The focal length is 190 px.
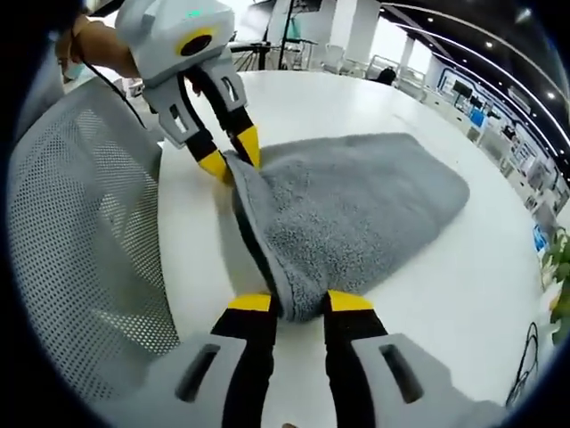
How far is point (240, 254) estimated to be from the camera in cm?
14.2

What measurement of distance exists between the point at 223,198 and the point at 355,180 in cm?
13.9

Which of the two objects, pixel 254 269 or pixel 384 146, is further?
pixel 384 146

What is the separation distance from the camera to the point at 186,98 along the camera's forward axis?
128 millimetres

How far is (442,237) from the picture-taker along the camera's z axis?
17.8cm

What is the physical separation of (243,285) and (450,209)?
269 mm

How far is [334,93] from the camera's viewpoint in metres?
0.469

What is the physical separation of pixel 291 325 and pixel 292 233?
6.9 centimetres

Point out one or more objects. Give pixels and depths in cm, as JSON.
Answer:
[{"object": "round white table", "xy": [446, 293], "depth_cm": 13.3}, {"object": "grey folded towel", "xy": [356, 209], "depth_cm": 16.8}]

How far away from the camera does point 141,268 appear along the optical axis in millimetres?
109

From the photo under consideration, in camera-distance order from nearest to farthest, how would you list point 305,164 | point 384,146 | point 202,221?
point 202,221, point 305,164, point 384,146

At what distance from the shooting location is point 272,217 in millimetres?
151

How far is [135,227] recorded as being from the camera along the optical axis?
0.127 meters

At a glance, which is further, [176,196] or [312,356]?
[176,196]

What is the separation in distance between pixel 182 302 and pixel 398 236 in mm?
191

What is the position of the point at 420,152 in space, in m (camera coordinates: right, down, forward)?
(0.229, -0.102, 0.278)

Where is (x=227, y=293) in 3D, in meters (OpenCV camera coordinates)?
(-0.049, 0.062, 0.121)

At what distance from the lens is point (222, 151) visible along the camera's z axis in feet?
0.730
